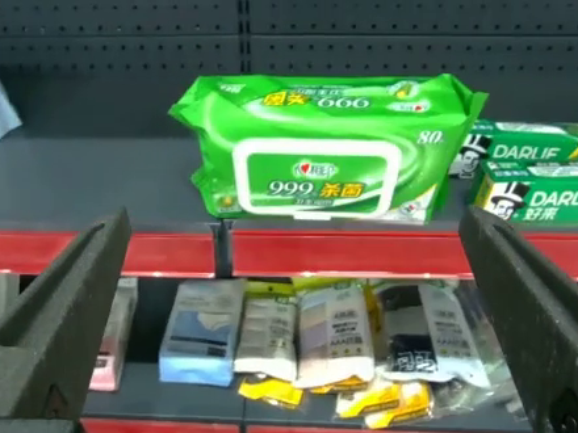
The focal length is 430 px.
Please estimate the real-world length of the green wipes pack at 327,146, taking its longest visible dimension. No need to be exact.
19 centimetres
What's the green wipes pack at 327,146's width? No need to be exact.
11 centimetres
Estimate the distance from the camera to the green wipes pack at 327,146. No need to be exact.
31 centimetres
